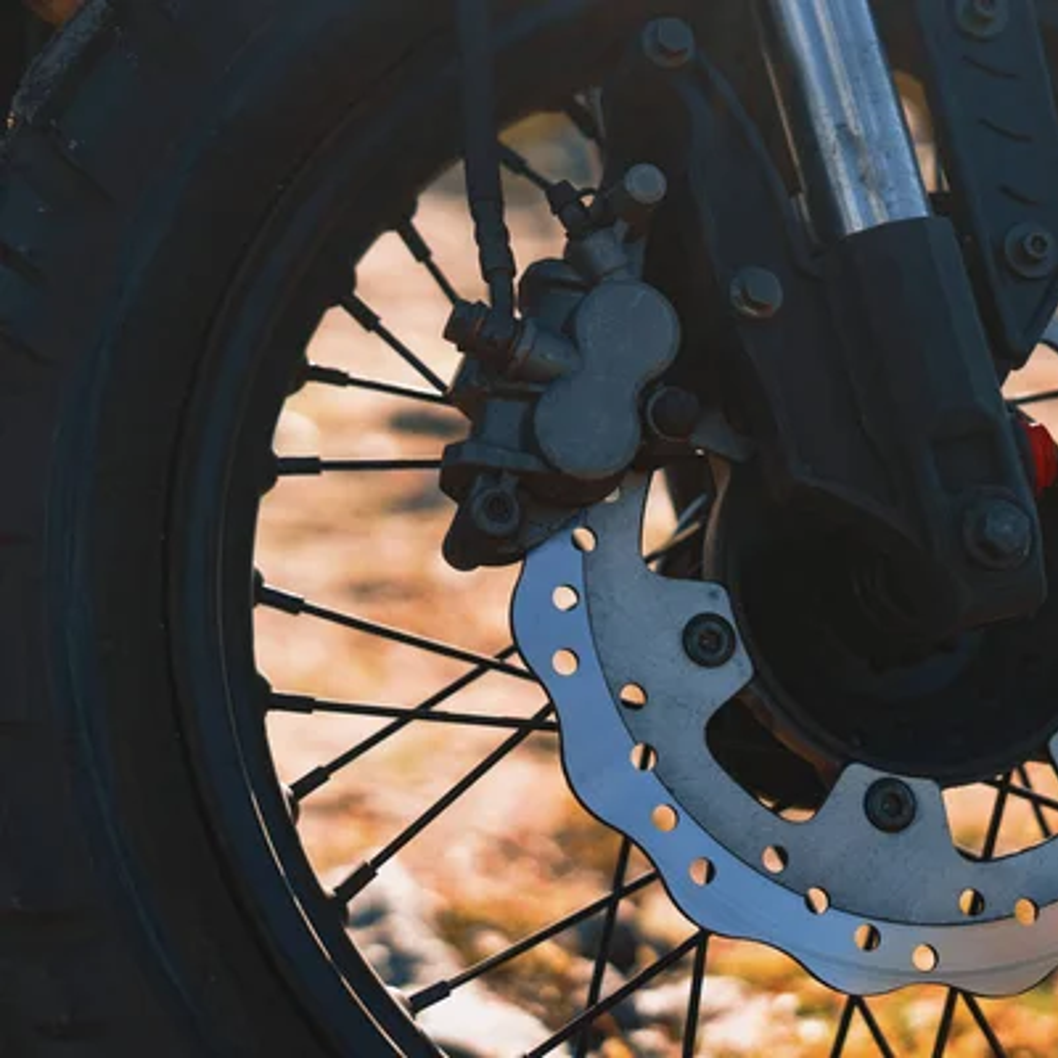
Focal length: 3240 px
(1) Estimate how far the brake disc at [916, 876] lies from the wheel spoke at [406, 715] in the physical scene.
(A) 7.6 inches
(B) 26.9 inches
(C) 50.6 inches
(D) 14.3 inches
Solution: A
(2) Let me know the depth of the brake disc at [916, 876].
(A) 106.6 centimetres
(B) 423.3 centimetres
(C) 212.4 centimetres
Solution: A
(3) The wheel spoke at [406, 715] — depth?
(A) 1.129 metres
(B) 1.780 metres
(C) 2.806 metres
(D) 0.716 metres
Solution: A
